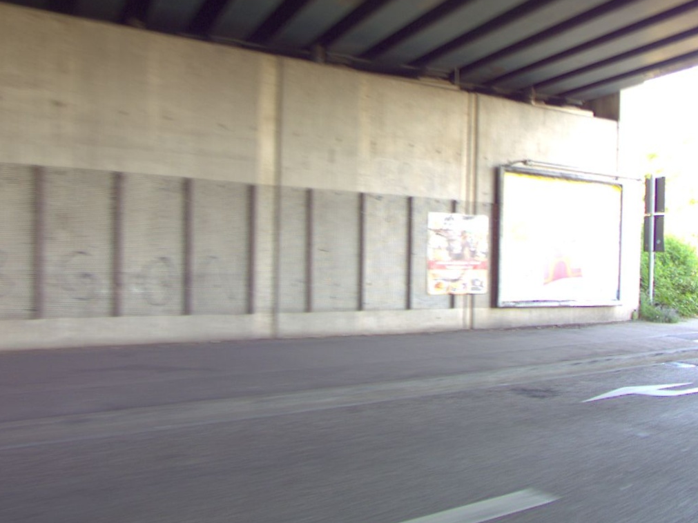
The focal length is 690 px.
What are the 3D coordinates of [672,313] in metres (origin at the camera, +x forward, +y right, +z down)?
(15.94, 7.39, 1.15)

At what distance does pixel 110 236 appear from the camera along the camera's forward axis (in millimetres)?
9670

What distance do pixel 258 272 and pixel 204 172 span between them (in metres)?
1.75

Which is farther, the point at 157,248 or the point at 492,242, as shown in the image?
the point at 492,242

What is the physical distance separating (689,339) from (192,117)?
9.28m

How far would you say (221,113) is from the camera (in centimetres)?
1056

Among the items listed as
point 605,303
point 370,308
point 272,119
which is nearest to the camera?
point 272,119

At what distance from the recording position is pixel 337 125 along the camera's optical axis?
11.7 meters

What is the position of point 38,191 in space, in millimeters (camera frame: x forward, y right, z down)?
(9100, -4191, -905)

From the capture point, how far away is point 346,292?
11868 mm

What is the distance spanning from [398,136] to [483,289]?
3.42 metres

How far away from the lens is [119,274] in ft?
31.9

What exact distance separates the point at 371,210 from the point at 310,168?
1.38m

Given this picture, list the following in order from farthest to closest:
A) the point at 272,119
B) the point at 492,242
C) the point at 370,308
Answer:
the point at 492,242
the point at 370,308
the point at 272,119

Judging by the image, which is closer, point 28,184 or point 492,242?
point 28,184

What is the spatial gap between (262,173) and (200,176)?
110 cm

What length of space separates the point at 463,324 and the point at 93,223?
7104mm

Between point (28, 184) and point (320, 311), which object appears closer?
point (28, 184)

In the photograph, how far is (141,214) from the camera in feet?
32.5

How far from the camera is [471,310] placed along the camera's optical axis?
13.5 meters

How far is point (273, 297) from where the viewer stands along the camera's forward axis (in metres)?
11.2

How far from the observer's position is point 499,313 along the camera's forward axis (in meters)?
13.8

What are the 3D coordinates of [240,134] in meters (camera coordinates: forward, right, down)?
(10.74, -1.71, -1.93)
